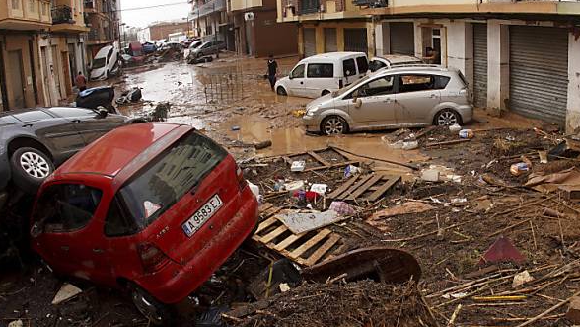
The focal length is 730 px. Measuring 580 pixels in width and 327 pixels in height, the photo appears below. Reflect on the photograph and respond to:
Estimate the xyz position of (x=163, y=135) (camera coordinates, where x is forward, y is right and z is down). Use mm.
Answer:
(8029, -1353, -291)

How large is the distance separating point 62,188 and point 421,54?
18378 mm

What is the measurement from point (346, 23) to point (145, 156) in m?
26.1

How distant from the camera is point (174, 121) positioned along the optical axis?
23.2 m

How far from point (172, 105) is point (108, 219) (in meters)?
20.5

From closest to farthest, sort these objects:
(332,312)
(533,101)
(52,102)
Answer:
(332,312)
(533,101)
(52,102)

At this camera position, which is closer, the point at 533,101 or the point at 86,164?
the point at 86,164

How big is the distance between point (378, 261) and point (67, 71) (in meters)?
35.6

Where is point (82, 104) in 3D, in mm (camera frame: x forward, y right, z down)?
(24912, -6807, -1928)

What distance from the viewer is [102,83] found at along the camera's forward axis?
41388 mm

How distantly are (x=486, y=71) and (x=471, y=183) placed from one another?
889 centimetres

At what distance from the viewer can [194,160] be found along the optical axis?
783 cm

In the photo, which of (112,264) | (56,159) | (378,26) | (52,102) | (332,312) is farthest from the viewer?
(52,102)

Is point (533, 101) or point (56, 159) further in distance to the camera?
point (533, 101)

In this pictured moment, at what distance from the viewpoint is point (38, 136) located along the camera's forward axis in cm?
1023

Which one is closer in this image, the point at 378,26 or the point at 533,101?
the point at 533,101

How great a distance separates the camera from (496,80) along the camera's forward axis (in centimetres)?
1941

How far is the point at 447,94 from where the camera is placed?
1688 cm

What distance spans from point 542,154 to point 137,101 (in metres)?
19.3

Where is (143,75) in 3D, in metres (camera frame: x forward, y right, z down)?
(46.87, -9.06, -5.44)

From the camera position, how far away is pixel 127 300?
26.2ft

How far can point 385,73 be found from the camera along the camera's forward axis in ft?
56.9

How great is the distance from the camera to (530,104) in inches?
725
